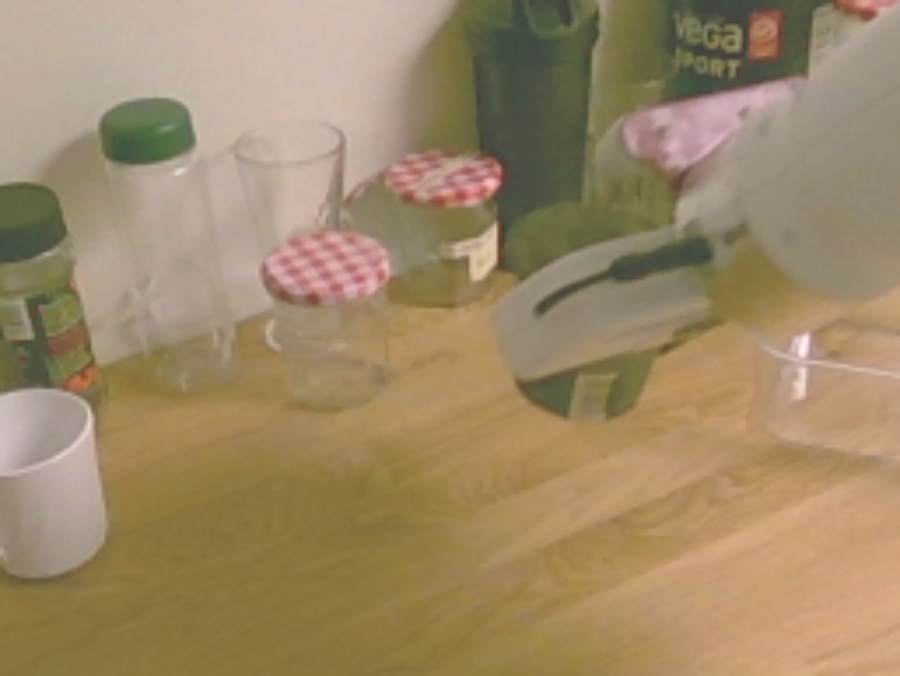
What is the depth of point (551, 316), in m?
0.56
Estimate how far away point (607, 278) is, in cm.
53.5
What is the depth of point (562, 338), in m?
0.56
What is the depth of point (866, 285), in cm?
51.9
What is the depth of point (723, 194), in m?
0.53
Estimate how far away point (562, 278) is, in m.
0.56
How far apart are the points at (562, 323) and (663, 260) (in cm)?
4.9
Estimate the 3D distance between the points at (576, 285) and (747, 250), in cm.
6.7
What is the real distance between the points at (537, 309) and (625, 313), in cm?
4.0
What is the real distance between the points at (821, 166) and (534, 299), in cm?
13.6
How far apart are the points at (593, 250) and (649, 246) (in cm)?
2.5
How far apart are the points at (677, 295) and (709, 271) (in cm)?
1.6
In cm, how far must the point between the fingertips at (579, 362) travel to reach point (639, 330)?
14.7
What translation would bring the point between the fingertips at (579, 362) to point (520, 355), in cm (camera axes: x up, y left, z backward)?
-0.8, 4.2, 14.8
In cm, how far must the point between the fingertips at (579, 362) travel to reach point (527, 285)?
17.0
